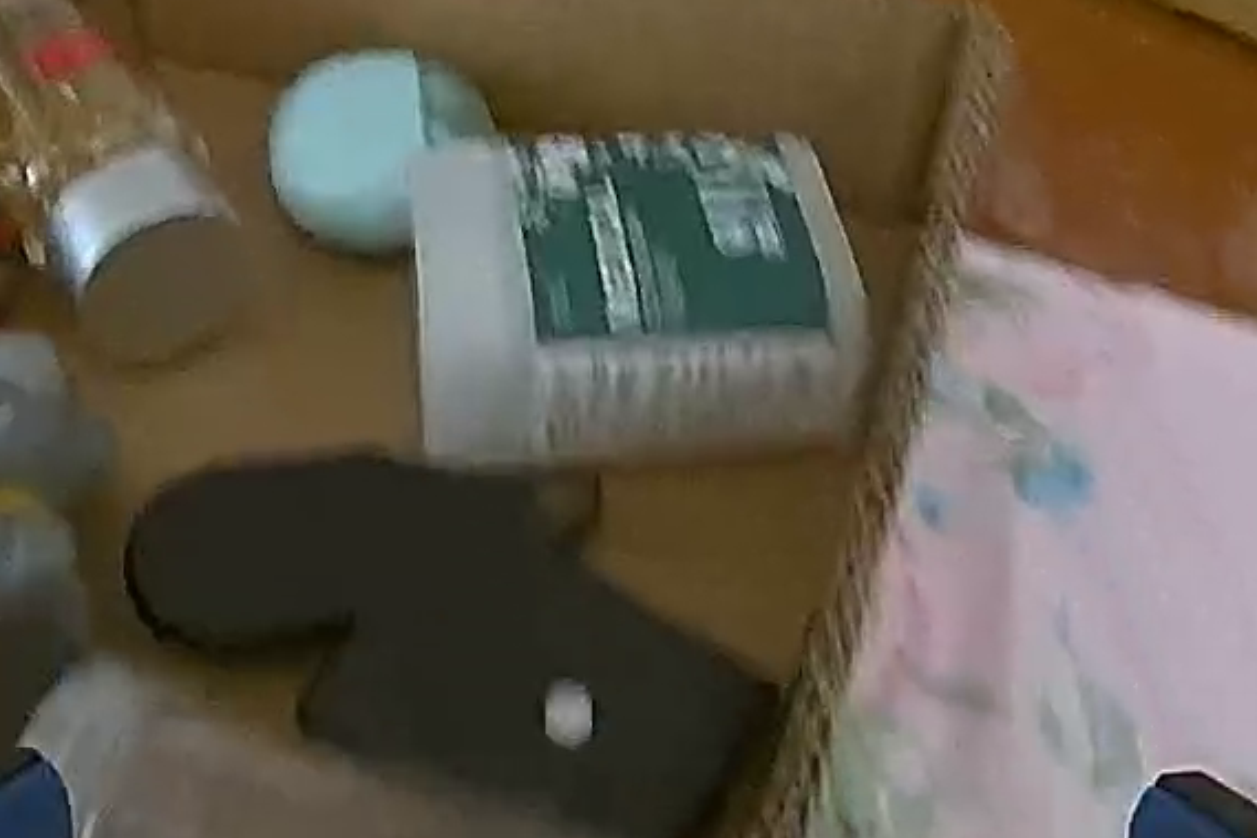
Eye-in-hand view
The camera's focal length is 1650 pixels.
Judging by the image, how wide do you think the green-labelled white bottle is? ~3.3 in
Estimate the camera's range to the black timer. ~10.5 in
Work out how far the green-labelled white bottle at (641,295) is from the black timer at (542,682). ~2.9 in
